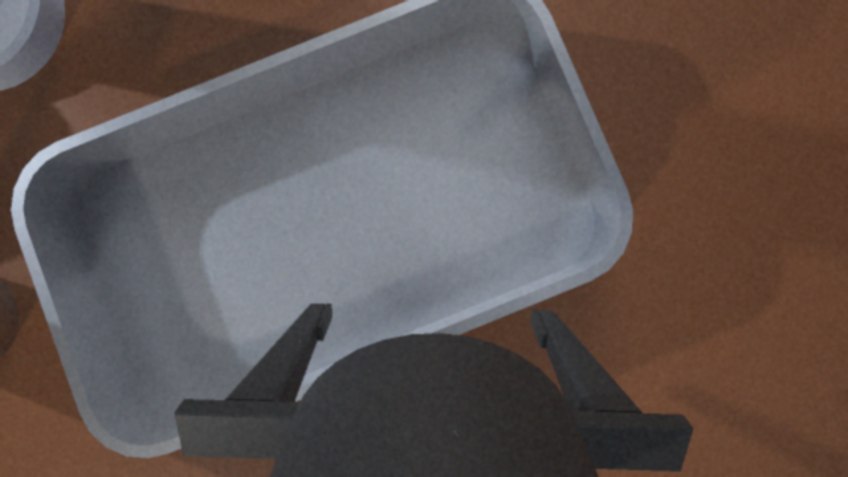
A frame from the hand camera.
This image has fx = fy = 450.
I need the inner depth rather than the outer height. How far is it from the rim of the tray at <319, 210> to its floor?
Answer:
35 millimeters
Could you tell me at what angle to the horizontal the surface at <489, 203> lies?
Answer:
0°
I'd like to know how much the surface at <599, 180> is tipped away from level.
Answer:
90°
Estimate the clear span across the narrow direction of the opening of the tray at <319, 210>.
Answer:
148 millimeters
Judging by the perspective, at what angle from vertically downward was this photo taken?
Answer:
3°
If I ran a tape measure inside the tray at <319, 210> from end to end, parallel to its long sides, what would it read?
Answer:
268 millimeters
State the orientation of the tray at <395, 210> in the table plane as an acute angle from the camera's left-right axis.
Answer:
22°
